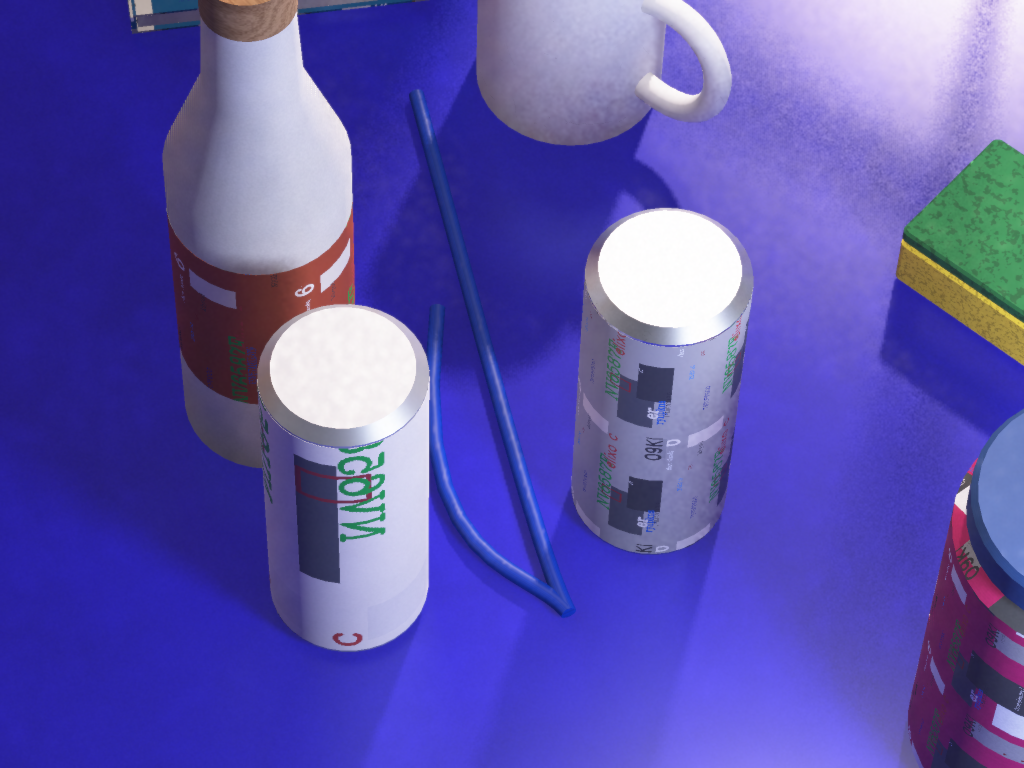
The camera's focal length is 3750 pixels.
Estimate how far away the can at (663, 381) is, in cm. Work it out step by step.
Actual size ≈ 5.2 cm
Endpoints: (578, 376), (739, 386)
Size in pixels = √((739 - 578)² + (386 - 376)²) = 161 px
Depth = focal length × actual size / size in pixels = 3750 × 5.2 / 161 = 121.1 cm
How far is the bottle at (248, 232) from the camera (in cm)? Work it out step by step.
Actual size ≈ 5.9 cm
Endpoints: (169, 235), (352, 230)
Size in pixels = √((352 - 169)² + (235 - 230)²) = 183 px
Depth = focal length × actual size / size in pixels = 3750 × 5.9 / 183 = 120.9 cm
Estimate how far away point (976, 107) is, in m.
1.383
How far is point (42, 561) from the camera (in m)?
1.266
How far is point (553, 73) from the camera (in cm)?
133.5
